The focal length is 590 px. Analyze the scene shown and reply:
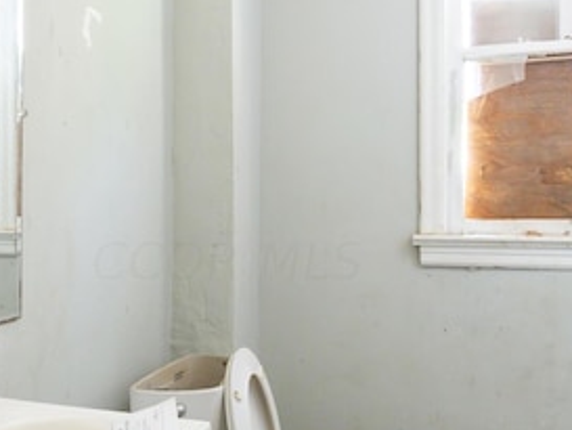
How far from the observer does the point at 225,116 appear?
172 cm

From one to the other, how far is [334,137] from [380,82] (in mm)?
221

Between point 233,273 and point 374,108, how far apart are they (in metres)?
0.72

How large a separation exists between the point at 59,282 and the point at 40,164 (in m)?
0.25

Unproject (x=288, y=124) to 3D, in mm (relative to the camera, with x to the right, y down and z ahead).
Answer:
(-4, -297, 2003)

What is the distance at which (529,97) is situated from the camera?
1926 mm

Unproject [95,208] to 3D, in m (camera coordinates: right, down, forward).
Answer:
(-0.45, -0.01, 1.33)

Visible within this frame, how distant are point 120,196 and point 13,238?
427 mm

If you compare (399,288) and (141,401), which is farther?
(399,288)

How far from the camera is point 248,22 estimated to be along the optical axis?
1.90 m

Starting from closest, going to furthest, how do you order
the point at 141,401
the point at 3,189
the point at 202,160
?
the point at 3,189 → the point at 141,401 → the point at 202,160

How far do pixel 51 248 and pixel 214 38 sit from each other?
86 cm

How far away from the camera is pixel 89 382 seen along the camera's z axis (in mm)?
1279

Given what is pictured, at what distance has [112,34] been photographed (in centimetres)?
143

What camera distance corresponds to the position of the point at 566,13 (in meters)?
1.92

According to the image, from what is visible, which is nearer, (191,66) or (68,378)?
(68,378)

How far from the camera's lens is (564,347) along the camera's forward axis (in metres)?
1.82

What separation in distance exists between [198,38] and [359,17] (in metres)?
0.56

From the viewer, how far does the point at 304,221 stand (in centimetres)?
197

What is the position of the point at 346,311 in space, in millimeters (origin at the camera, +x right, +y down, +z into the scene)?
(189, 320, 1927)

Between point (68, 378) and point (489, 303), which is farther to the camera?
point (489, 303)

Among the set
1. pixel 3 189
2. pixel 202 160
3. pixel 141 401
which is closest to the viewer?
pixel 3 189

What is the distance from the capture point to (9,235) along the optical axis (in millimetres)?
1033
